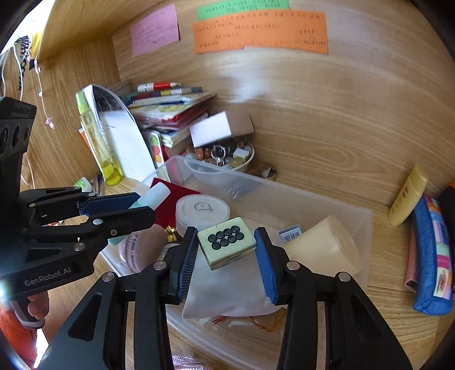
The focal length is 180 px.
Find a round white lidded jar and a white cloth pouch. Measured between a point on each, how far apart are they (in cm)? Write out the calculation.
Round white lidded jar: pixel (202, 212), depth ~ 19.9 cm
White cloth pouch: pixel (227, 293), depth ~ 11.3 cm
Offset in the image plane ~ 5.7 cm
Depth offset = 19.9 - 11.3 = 8.6 cm
Total distance = sqrt(offset in the image plane**2 + depth offset**2) = sqrt(5.7**2 + 8.6**2) = 10.3 cm
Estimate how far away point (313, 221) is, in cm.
17.6
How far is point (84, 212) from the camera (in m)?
0.11
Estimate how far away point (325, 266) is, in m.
0.10
